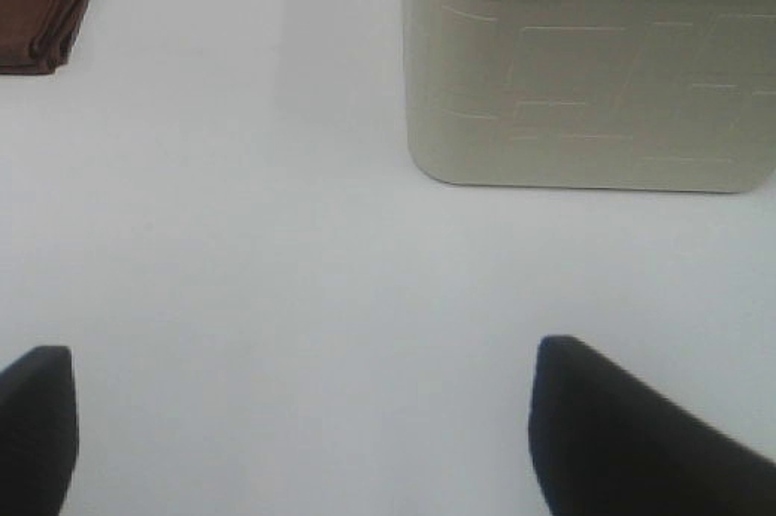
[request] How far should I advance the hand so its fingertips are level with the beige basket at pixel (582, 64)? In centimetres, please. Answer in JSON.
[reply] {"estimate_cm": 26.5}
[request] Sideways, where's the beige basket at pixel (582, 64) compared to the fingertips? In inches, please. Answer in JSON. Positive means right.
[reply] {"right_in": 5.7}
